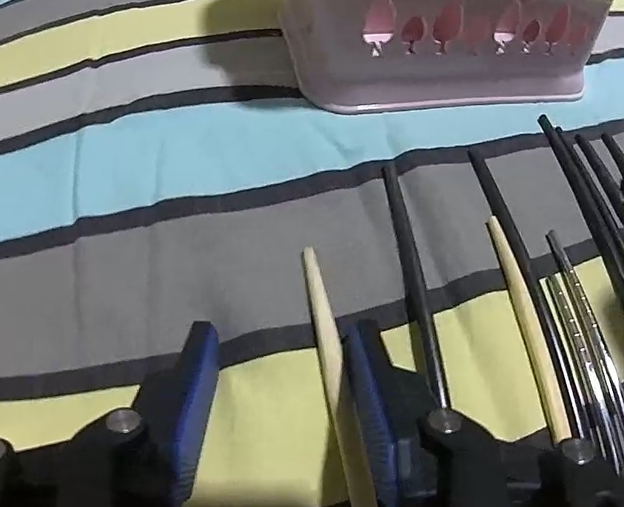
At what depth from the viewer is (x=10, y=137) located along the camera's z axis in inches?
6.35

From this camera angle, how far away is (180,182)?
0.151m

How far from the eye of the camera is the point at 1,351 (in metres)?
0.117

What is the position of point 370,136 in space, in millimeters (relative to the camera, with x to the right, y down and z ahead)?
(22, -43, 165)

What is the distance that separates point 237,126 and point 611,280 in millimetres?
149

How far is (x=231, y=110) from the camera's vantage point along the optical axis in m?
0.169

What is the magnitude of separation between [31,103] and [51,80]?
0.017 m

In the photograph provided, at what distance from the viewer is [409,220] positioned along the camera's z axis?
14.6 cm

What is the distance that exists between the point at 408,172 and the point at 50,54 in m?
0.189

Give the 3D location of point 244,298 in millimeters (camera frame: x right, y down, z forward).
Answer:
(-19, 13, 131)

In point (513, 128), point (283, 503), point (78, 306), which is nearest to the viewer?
point (283, 503)

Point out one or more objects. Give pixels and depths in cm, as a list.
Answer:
- wooden chopstick (325,323): 12.7 cm

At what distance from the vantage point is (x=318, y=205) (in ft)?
0.485

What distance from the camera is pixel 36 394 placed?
0.366 ft

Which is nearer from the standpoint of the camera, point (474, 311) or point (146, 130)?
point (474, 311)

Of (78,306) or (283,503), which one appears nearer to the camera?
(283,503)

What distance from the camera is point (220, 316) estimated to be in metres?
0.127

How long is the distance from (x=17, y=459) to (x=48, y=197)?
4.27 inches
